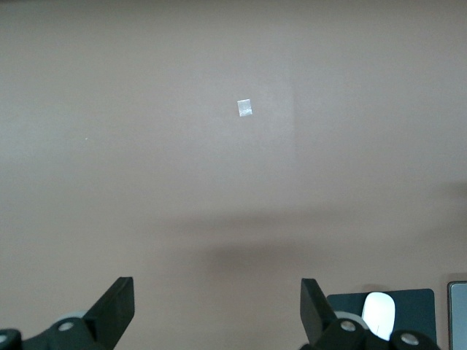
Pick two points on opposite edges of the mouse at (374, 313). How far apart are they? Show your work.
True size ≈ 6.0 cm
Edge pixels: (362, 310), (394, 318)
Size in pixels = √((394 - 362)² + (318 - 310)²) = 33 px
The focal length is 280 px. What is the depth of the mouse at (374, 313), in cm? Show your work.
Distance = focal length · true size / size in pixels = 280 · 6.0 / 33 = 50.9 cm
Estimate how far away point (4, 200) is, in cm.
59.0
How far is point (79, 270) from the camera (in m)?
0.592
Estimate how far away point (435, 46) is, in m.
0.502
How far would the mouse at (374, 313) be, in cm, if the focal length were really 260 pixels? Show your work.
Distance = focal length · true size / size in pixels = 260 · 6.0 / 33 = 47.3 cm
